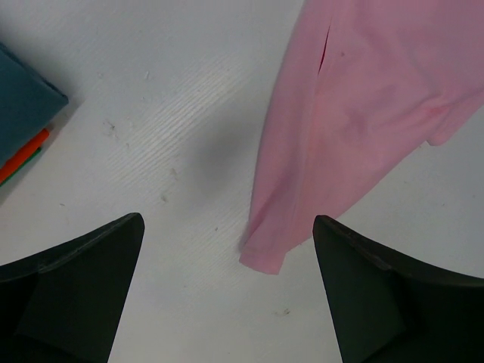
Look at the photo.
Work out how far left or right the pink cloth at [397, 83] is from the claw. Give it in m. 0.162 m to the right.
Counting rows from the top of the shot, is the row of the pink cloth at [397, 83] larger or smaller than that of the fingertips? Smaller.
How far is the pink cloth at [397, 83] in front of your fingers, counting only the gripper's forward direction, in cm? About 18.2 cm.
